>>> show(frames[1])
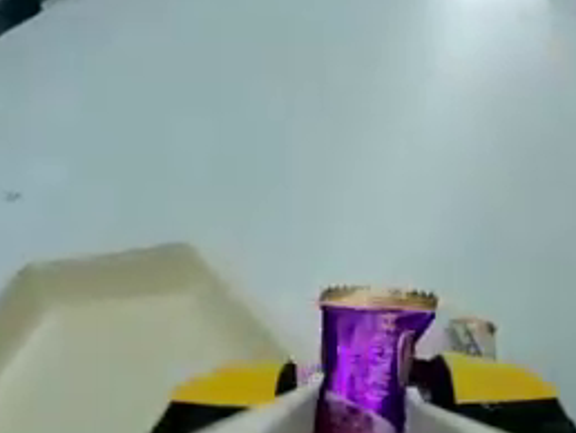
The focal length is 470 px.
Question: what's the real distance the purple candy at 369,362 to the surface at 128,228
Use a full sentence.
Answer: The estimated distance from the surface at 128,228 to the purple candy at 369,362 is 23.6 centimetres.

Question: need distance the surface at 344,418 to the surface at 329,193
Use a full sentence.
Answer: A string stretched from the surface at 344,418 to the surface at 329,193 would measure 21.1 centimetres.

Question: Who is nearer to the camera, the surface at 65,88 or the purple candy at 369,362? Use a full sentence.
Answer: Measured from the camera, the closer of the surface at 65,88 and the purple candy at 369,362 is the purple candy at 369,362.

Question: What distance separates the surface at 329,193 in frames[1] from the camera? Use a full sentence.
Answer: Measured from the camera, the surface at 329,193 in frames[1] is 32.0 centimetres away.

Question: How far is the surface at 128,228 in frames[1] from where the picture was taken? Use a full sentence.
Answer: Relative to the camera, the surface at 128,228 in frames[1] sits at a depth of 32.2 centimetres.

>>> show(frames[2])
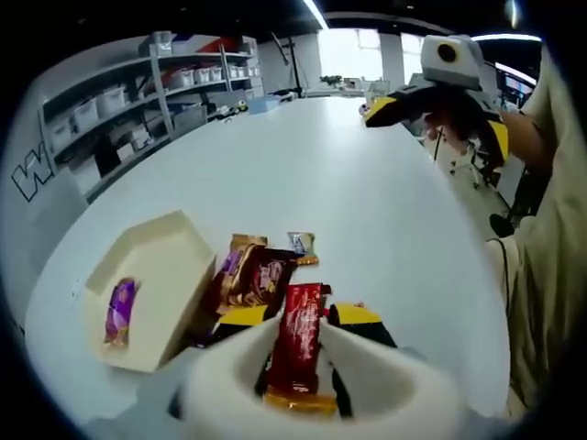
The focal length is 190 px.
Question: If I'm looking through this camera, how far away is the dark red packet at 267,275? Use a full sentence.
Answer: The distance from the camera to the dark red packet at 267,275 comes out to 15.5 centimetres.

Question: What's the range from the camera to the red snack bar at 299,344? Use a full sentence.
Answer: Measured from the camera, the red snack bar at 299,344 is 10.9 centimetres away.

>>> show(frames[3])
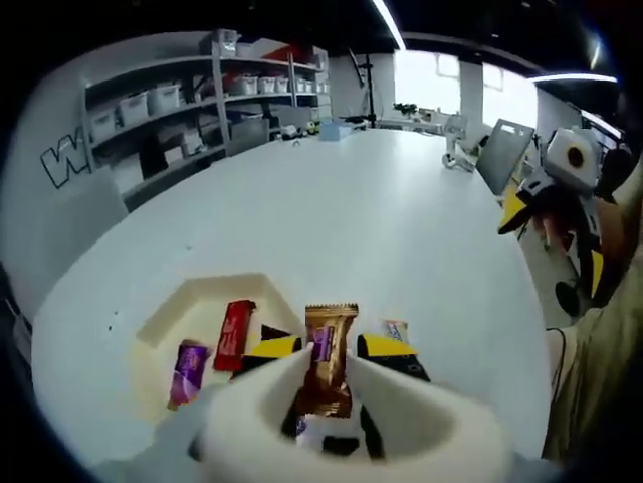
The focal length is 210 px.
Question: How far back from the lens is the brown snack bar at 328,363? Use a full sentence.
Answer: The z-distance from the camera to the brown snack bar at 328,363 is 11.3 centimetres.

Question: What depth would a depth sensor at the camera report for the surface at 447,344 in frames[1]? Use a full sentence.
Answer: The range from the camera to the surface at 447,344 in frames[1] is 22.0 centimetres.

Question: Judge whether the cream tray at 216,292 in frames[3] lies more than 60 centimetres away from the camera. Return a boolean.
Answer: false

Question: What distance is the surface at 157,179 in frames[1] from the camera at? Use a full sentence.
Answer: Measured from the camera, the surface at 157,179 in frames[1] is 35.9 centimetres away.

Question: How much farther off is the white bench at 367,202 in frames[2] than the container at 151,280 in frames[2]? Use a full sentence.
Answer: The depth of the white bench at 367,202 in frames[2] exceeds that of the container at 151,280 in frames[2] by 7.0 centimetres.

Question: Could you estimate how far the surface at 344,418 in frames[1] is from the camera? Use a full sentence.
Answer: From the lens, the surface at 344,418 in frames[1] is about 12.2 centimetres away.

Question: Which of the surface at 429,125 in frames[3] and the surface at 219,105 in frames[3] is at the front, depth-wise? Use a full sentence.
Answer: Between the surface at 429,125 in frames[3] and the surface at 219,105 in frames[3], the lens is nearest to the surface at 219,105 in frames[3].

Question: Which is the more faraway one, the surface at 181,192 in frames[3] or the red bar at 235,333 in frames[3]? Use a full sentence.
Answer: In terms of distance to the camera, between the surface at 181,192 in frames[3] and the red bar at 235,333 in frames[3] the larger belongs to the surface at 181,192 in frames[3].

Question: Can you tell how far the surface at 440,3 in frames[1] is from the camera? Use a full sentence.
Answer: The surface at 440,3 in frames[1] has a depth from the camera of 57.4 centimetres.

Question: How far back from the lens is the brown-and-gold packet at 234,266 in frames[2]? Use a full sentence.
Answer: Measured from the camera, the brown-and-gold packet at 234,266 in frames[2] is 16.3 centimetres away.

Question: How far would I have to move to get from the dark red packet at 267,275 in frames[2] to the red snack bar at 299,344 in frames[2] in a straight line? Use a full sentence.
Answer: The Euclidean distance from the dark red packet at 267,275 in frames[2] to the red snack bar at 299,344 in frames[2] measures 6.4 centimetres.

